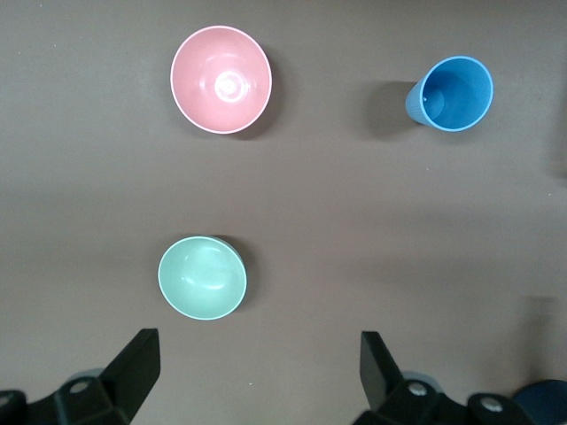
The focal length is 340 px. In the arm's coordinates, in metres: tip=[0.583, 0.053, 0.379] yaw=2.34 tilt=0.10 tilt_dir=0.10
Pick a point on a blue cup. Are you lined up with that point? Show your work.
Blue cup: at (449, 99)
Where the gripper would land: (291, 205)
Offset right in the image ≈ 0.222 m
Offset up in the image ≈ 0.151 m
Image right, in the arm's axes = (cos(yaw), sin(yaw)) = (cos(2.34), sin(2.34)) = (-0.696, 0.718)
Image up, in the arm's axes = (-sin(yaw), cos(yaw)) = (-0.718, -0.696)
Move = offset right × image right + offset up × image up = 0.222 × (-0.696, 0.718) + 0.151 × (-0.718, -0.696) = (-0.263, 0.054) m
New position = tip + move = (0.583, 0.053) + (-0.263, 0.054) = (0.320, 0.107) m
Length of the move = √((-0.263)² + 0.054²) = 0.268 m
Lined up (within 0.02 m)? 0.268 ≥ 0.02, so no
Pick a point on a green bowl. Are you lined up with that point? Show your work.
Green bowl: at (201, 272)
Where the gripper would land: (291, 205)
Offset right in the image ≈ -0.149 m
Offset up in the image ≈ -0.111 m
Image right, in the arm's axes = (cos(yaw), sin(yaw)) = (cos(2.34), sin(2.34)) = (-0.696, 0.718)
Image up, in the arm's axes = (-sin(yaw), cos(yaw)) = (-0.718, -0.696)
Move = offset right × image right + offset up × image up = -0.149 × (-0.696, 0.718) + (-0.111) × (-0.718, -0.696) = (0.183, -0.030) m
New position = tip + move = (0.583, 0.053) + (0.183, -0.030) = (0.766, 0.023) m
Length of the move = √(0.183² + (-0.030)²) = 0.185 m
Lined up (within 0.02 m)? 0.185 ≥ 0.02, so no
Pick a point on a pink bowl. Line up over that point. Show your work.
Pink bowl: at (221, 73)
Where the gripper would land: (291, 205)
Offset right in the image ≈ -0.097 m
Offset up in the image ≈ 0.195 m
Image right, in the arm's axes = (cos(yaw), sin(yaw)) = (cos(2.34), sin(2.34)) = (-0.696, 0.718)
Image up, in the arm's axes = (-sin(yaw), cos(yaw)) = (-0.718, -0.696)
Move = offset right × image right + offset up × image up = -0.097 × (-0.696, 0.718) + 0.195 × (-0.718, -0.696) = (-0.072, -0.205) m
New position = tip + move = (0.583, 0.053) + (-0.072, -0.205) = (0.511, -0.152) m
Length of the move = √((-0.072)² + (-0.205)²) = 0.217 m
Lined up to begin with (within 0.02 m)? 0.217 ≥ 0.02, so no
